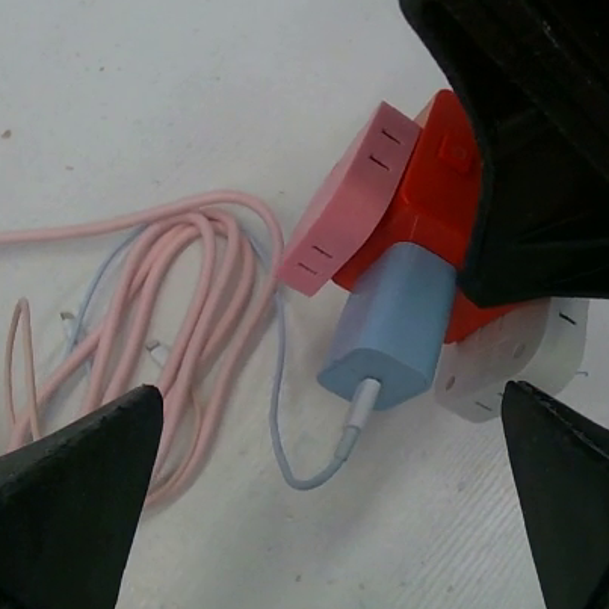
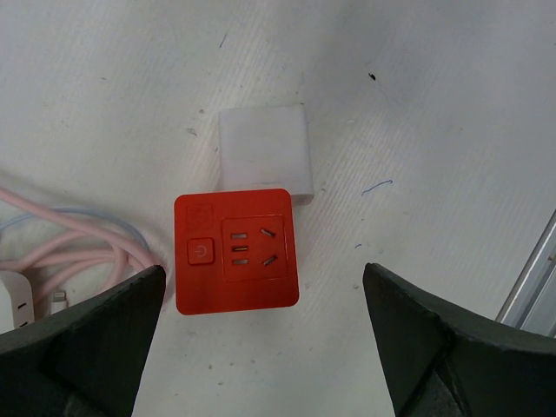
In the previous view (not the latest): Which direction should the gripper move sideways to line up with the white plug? right
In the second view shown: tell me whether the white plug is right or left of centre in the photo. left
